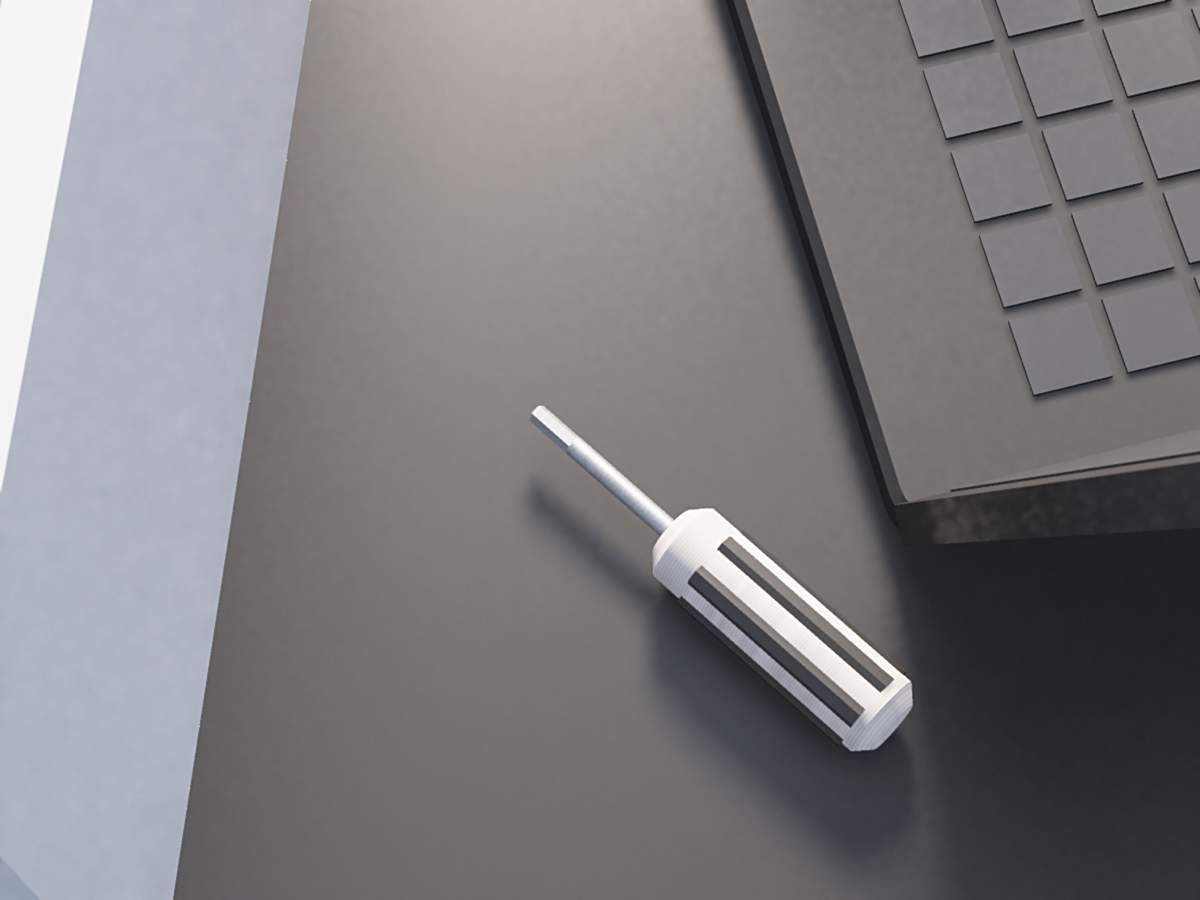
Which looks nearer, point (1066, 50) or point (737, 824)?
point (737, 824)

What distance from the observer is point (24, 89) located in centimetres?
36.7

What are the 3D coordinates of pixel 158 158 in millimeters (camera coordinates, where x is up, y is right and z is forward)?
(46, -69, 426)

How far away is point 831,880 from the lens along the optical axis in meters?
0.500

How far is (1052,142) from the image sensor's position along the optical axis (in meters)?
0.540

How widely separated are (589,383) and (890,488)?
0.064 m

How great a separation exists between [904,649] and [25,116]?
8.61 inches

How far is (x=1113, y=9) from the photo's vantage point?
551mm

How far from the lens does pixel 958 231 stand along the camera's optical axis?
21.03 inches

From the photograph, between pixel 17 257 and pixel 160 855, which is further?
pixel 160 855

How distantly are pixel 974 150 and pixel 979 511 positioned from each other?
0.387 feet

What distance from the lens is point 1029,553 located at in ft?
1.715

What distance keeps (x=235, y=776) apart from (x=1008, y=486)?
0.526 ft

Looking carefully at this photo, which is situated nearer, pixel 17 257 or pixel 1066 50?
pixel 17 257

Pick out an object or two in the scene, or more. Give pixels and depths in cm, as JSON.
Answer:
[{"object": "screwdriver", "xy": [762, 612], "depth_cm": 50.0}]

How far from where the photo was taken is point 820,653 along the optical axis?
0.497 metres

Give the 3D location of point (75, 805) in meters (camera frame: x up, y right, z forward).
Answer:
(-0.053, -0.079, 0.407)

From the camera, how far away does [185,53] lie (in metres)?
0.439
